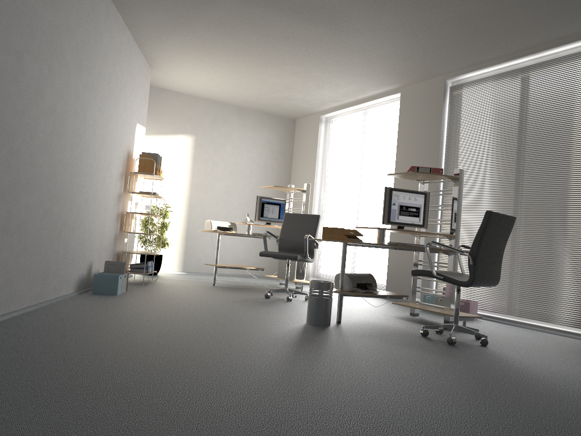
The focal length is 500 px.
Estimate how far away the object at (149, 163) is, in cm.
651.1
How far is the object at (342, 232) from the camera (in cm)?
468.1
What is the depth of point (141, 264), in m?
6.455
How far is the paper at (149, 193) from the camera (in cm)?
665.6
